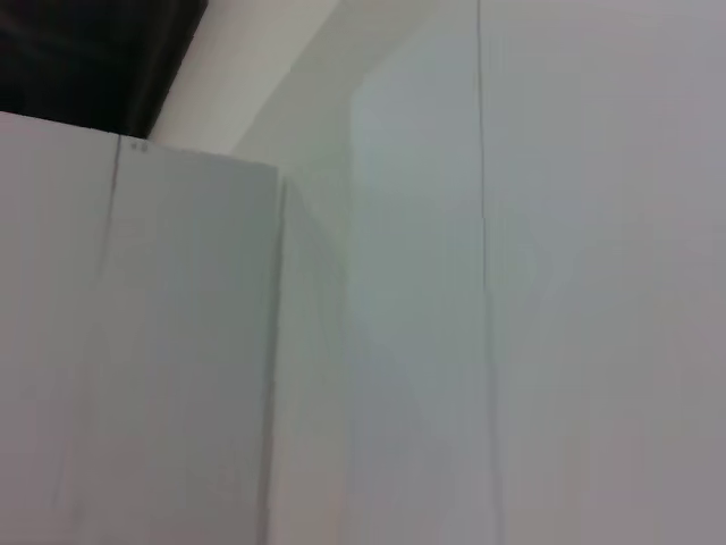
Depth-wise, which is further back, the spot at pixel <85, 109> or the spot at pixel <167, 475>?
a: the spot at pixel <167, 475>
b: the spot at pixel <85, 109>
b: the spot at pixel <85, 109>

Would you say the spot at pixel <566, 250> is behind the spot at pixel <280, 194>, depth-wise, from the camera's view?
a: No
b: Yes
a: No

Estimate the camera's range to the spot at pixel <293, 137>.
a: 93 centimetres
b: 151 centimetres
b: 151 centimetres

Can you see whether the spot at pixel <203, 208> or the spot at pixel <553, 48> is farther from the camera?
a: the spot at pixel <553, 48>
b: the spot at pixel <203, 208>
b: the spot at pixel <203, 208>

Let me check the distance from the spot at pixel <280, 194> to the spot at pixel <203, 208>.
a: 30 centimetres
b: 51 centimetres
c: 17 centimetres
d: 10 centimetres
c: 17 centimetres

